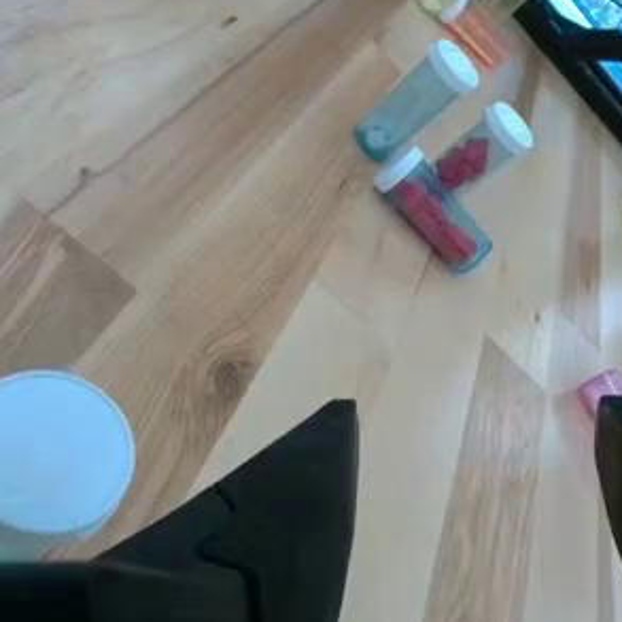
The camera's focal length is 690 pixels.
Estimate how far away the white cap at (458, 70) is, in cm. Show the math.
True size ~ 2.5 cm
Endpoints: (434, 46), (474, 87)
Size in the image = sqrt((474 - 434)**2 + (87 - 46)**2) = 57 px
Distance = focal length * true size / size in the image = 690 * 2.5 / 57 = 30.3 cm
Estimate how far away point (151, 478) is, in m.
0.18
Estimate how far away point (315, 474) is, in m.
0.08
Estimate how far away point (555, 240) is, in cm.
45.6
